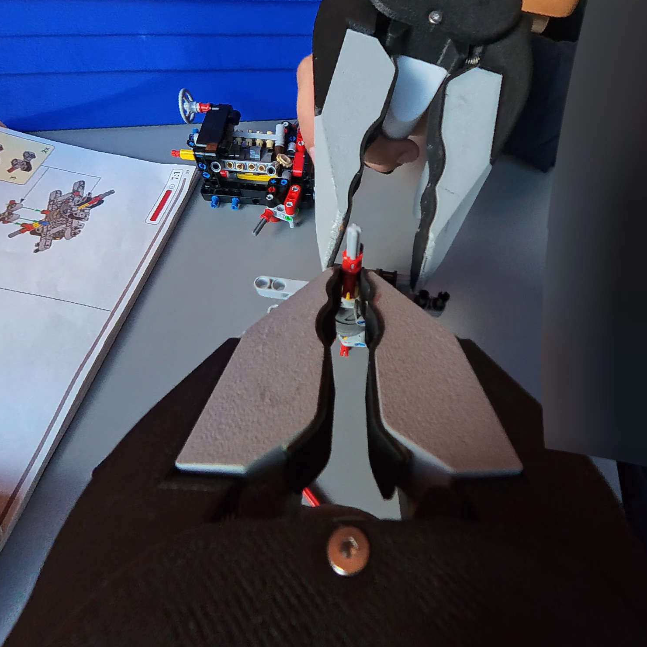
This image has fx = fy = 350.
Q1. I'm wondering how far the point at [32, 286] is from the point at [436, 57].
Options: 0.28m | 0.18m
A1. 0.28m

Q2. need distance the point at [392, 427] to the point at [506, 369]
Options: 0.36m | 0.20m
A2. 0.20m

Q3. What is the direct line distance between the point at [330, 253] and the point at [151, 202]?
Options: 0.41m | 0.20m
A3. 0.20m

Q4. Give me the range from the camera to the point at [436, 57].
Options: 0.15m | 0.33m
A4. 0.15m

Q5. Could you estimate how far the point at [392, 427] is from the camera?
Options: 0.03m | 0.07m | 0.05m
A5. 0.07m

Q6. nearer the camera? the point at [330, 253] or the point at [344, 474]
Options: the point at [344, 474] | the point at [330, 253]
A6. the point at [330, 253]

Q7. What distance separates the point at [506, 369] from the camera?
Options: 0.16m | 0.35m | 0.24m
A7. 0.24m

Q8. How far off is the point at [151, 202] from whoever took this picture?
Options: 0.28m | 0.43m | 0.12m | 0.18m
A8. 0.28m

